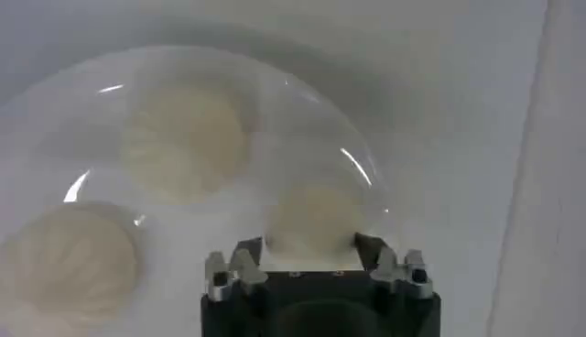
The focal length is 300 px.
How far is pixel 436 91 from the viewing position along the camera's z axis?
0.857 feet

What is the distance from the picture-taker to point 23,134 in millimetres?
182

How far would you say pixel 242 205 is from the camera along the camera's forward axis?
224mm

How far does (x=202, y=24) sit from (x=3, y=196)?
0.17m

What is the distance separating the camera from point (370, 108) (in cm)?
24.7

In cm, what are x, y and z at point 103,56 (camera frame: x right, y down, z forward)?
(-12.6, -7.6, 19.3)

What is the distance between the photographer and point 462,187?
27.5 centimetres

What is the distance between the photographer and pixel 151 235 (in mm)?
211

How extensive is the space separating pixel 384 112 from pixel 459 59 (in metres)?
0.09

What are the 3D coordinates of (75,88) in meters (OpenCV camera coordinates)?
(-0.137, -0.053, 0.184)

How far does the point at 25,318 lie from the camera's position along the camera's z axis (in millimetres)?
191

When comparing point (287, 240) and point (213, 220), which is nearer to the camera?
point (287, 240)

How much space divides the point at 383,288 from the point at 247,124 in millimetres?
140

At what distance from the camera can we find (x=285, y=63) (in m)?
0.23

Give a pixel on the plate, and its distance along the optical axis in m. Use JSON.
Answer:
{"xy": [347, 137], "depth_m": 0.233}

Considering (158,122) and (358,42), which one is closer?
(158,122)

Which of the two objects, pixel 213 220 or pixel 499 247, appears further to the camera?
pixel 499 247

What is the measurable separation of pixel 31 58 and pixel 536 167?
41.9cm
